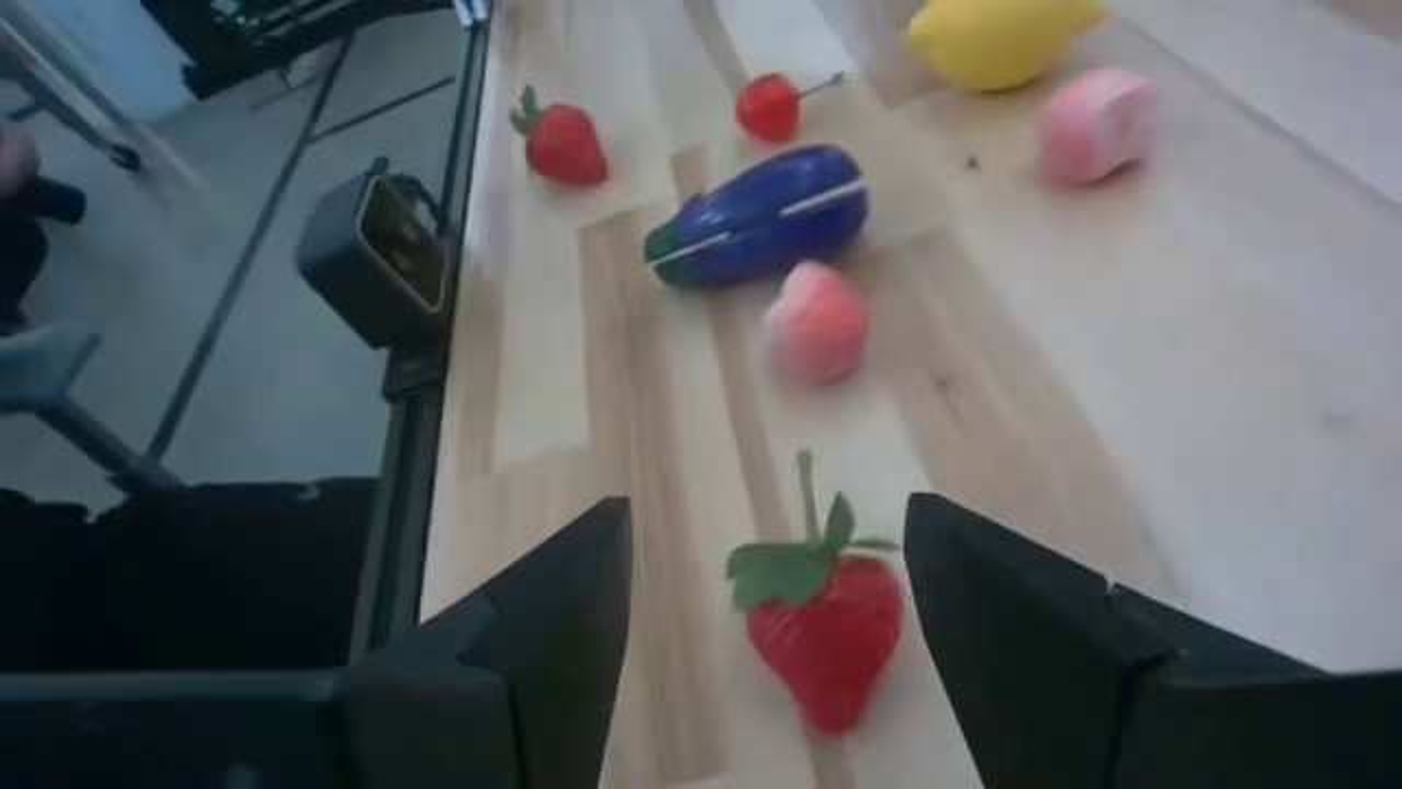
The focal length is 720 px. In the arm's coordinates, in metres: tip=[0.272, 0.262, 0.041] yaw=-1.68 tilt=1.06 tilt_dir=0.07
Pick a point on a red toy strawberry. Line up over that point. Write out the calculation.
Red toy strawberry: pixel (816, 592)
Where the gripper would land: (811, 598)
Error right in the picture ~ 0.001 m
Error up in the picture ~ 0.001 m
Picture right, in the arm's axes = (cos(yaw), sin(yaw)) = (cos(-1.68), sin(-1.68)) = (-0.109, -0.994)
Picture up, in the arm's axes = (-sin(yaw), cos(yaw)) = (0.994, -0.109)
Move = error right * picture right + error up * picture up = 0.001 * (-0.109, -0.994) + 0.001 * (0.994, -0.109) = (0.001, -0.001) m
Goal = tip + move = (0.272, 0.262) + (0.001, -0.001) = (0.273, 0.261) m
Length of the move = sqrt(0.001**2 + (-0.001)**2) = 0.001 m
Already lined up (within 0.02 m)? 0.001 < 0.02, so yes
